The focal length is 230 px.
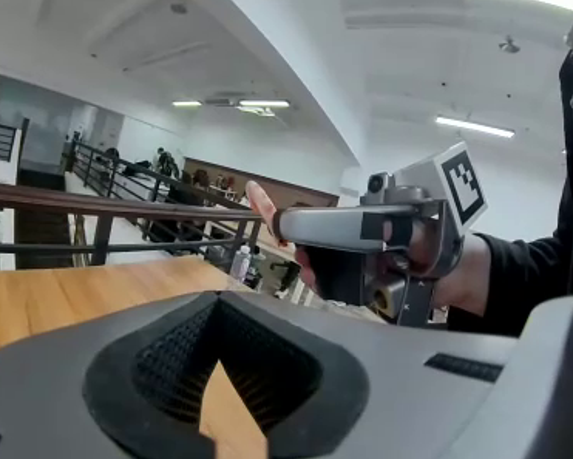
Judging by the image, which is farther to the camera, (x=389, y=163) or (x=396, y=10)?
(x=389, y=163)

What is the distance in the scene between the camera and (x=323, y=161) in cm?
454.6

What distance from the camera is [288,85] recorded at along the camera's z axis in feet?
5.131

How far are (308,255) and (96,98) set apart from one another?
586.5 cm

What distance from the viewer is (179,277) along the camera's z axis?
0.866m

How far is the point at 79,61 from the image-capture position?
2740 millimetres

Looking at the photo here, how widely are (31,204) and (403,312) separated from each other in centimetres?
91.1

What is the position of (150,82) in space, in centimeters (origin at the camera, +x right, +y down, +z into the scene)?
(-318.6, -354.7, 430.2)

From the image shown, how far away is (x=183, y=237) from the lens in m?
2.308

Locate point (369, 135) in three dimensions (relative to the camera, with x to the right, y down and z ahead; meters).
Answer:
(1.566, -1.625, 4.077)

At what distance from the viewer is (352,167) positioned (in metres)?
4.217

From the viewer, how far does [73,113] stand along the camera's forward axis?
3279 millimetres

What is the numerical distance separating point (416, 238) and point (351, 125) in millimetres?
3101

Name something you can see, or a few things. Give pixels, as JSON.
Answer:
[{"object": "shrimp", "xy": [257, 207]}]

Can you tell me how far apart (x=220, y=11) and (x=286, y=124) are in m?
3.958

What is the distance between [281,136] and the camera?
15.537ft

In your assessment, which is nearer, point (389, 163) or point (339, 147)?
point (339, 147)

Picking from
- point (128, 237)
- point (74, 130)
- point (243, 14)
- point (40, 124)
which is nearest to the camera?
point (243, 14)
